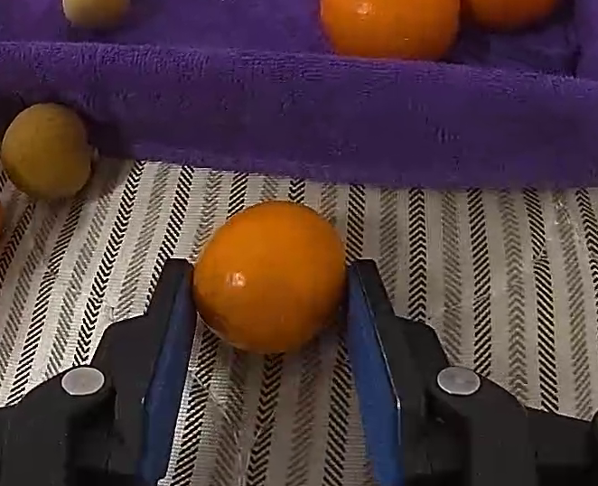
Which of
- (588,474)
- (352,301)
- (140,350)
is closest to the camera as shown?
(588,474)

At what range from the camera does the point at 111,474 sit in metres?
0.071

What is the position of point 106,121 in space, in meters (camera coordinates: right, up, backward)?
(-0.053, 0.032, -0.144)

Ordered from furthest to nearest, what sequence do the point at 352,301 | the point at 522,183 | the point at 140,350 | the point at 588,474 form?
the point at 522,183
the point at 352,301
the point at 140,350
the point at 588,474

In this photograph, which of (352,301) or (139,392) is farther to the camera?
(352,301)

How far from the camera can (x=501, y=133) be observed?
0.400 feet

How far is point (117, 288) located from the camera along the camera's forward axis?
137 millimetres

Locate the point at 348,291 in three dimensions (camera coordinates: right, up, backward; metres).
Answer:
(0.010, -0.010, -0.118)

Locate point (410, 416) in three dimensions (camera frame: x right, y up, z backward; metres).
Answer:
(0.017, -0.027, -0.081)

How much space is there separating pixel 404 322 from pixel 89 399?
57 millimetres

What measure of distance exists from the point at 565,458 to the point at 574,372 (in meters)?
0.052

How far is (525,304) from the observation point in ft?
0.414

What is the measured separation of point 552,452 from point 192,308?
0.243ft

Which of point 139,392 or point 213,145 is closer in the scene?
point 139,392

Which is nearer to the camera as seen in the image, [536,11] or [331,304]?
[331,304]

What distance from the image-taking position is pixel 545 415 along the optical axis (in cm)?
8.0

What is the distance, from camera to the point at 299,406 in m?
0.120

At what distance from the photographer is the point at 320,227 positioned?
0.115 m

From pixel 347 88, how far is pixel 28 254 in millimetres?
98

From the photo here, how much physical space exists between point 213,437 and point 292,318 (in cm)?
3.5

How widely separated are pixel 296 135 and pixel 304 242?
0.116 feet

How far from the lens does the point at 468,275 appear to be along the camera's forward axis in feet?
0.433

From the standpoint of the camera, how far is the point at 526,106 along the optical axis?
0.377ft
